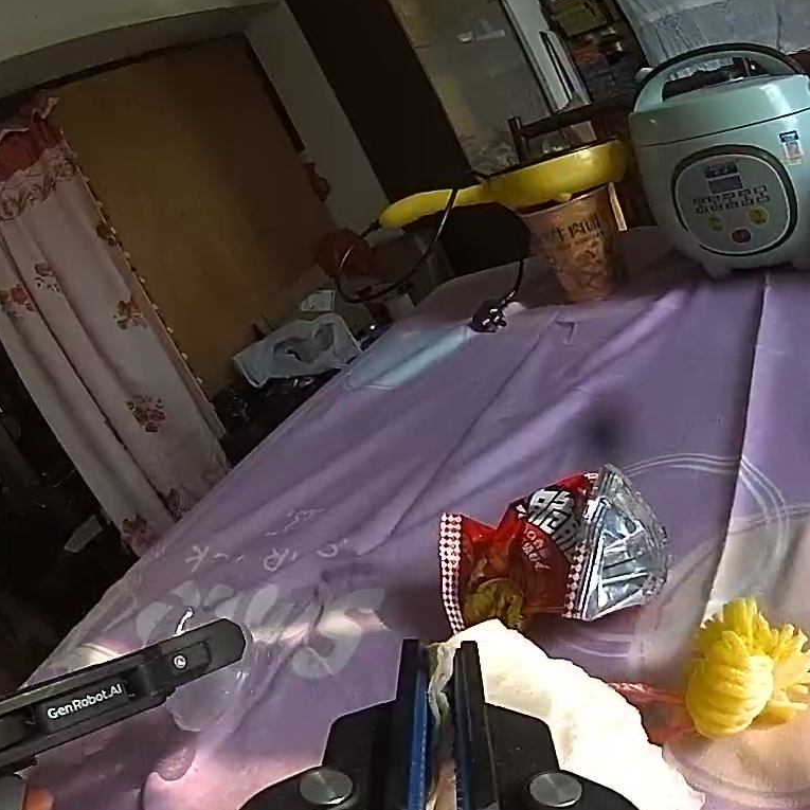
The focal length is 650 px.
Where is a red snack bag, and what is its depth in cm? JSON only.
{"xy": [544, 550], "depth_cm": 29.5}
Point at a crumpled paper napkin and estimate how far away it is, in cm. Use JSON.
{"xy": [576, 719], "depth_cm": 13.0}
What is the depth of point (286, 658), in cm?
37.1
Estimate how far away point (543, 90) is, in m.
3.057
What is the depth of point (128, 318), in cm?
183.2
